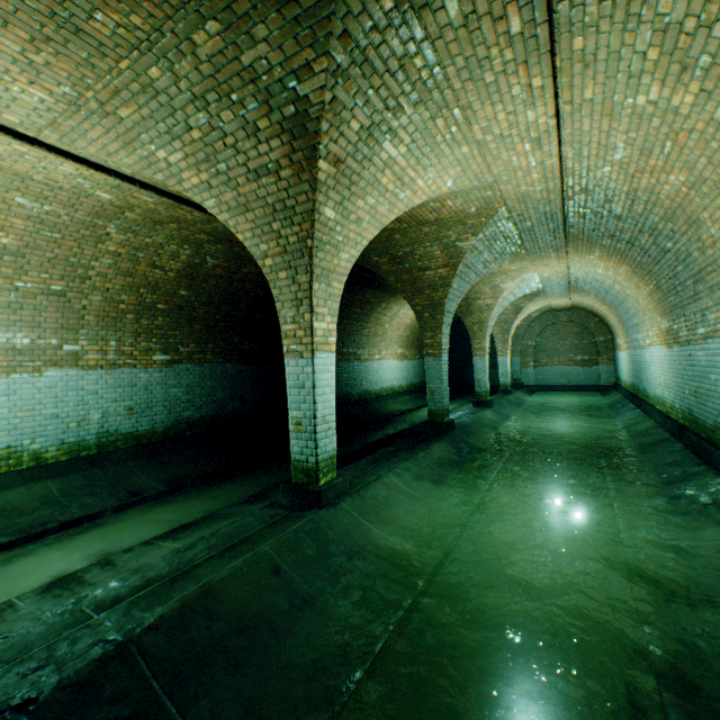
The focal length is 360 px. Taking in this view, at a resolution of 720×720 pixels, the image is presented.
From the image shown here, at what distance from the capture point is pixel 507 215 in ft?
21.9

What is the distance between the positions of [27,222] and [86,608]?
546cm

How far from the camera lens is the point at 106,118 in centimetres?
369

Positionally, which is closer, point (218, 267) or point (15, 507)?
point (15, 507)

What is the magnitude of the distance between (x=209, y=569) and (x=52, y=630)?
3.37ft

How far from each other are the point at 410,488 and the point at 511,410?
375 inches

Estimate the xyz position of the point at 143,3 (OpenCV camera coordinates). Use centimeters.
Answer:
(-157, -258, 261)

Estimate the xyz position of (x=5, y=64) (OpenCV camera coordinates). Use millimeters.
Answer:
(-3021, -2514, 3064)

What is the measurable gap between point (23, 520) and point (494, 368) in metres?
21.9

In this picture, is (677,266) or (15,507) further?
(677,266)

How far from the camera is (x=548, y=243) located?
319 inches

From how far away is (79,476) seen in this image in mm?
6270

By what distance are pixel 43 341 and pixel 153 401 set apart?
2211mm

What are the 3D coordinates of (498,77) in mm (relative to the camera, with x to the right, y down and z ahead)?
(1260, -2565, 3264)

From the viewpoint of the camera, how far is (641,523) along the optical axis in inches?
170

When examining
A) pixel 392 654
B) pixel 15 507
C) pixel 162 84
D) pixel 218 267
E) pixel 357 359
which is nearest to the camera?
pixel 392 654

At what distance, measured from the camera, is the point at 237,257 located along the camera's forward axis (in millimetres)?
8070

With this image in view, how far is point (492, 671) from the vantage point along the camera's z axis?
8.29 ft

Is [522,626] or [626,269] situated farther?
[626,269]

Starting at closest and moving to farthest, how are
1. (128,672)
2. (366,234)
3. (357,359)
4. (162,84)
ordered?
(128,672)
(162,84)
(366,234)
(357,359)

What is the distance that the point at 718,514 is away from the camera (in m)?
4.11

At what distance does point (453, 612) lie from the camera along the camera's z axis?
3129 millimetres

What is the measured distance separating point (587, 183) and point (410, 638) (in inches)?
247
